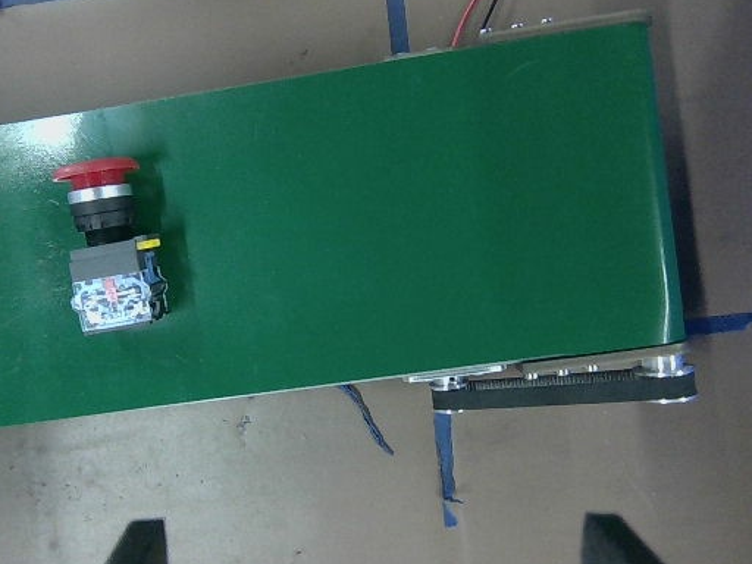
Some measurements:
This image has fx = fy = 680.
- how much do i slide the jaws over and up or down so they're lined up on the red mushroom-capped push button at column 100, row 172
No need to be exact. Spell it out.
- Left by one hundred sixteen millimetres, up by ninety-three millimetres
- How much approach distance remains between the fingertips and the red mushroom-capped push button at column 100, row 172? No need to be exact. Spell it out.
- One hundred seventy-four millimetres
